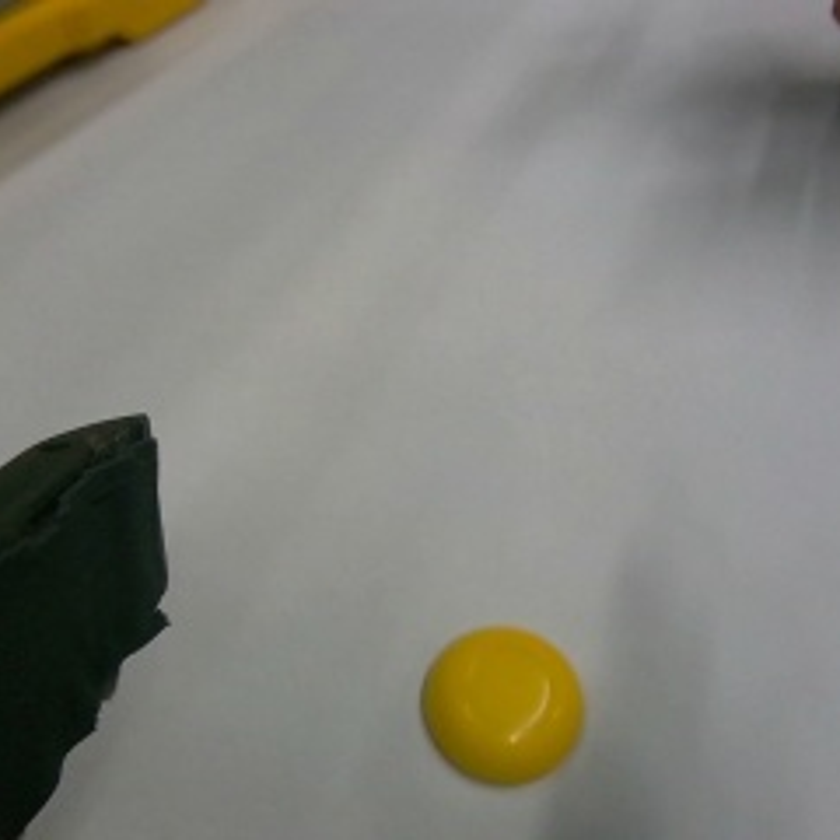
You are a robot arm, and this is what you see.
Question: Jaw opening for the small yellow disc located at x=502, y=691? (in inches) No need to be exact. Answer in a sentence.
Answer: The estimated width of the small yellow disc located at x=502, y=691 is 1 in.

